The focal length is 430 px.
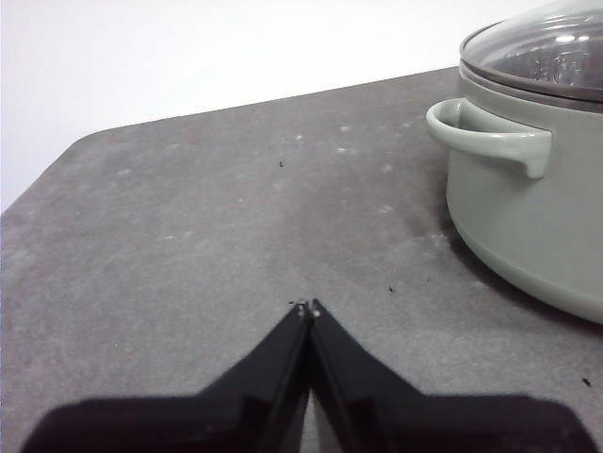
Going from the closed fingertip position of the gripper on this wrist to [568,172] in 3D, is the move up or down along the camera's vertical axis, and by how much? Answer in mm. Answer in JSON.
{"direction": "up", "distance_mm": 53}

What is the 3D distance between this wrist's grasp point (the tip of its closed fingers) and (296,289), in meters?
0.190

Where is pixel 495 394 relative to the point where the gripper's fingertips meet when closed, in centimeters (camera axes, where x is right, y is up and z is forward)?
(9.9, -6.1, 9.5)

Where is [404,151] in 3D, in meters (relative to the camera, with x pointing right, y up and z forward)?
(0.111, 0.087, 0.492)

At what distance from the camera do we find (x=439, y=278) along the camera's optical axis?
1.006ft

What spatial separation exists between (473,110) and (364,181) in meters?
0.201

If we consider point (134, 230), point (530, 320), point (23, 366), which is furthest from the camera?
point (134, 230)

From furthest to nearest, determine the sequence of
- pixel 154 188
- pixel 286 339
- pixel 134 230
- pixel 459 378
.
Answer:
pixel 154 188 > pixel 134 230 > pixel 459 378 > pixel 286 339

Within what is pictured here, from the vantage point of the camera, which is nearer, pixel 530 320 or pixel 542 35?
pixel 530 320

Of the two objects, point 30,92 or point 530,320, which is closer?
point 530,320

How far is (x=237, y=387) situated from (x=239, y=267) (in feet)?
0.909

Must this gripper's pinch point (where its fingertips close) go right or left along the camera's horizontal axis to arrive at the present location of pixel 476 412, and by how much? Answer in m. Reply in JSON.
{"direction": "right", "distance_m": 0.021}

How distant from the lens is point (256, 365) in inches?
3.51

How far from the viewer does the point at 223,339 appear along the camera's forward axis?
289 mm

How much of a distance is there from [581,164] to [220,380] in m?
0.195

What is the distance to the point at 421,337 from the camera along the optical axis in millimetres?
266

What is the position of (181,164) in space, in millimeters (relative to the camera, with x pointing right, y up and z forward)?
(-167, 82, 564)

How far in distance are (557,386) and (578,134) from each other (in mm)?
130

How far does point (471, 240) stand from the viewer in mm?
290

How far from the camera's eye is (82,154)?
67.1 centimetres

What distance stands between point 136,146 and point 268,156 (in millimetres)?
246

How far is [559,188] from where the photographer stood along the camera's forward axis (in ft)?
0.698

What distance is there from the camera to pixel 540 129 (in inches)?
8.22

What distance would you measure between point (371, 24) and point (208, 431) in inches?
29.84

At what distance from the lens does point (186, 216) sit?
1.449 ft

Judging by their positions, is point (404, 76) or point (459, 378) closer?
point (459, 378)

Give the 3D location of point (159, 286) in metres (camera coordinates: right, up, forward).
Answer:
(-0.121, -0.048, 0.350)
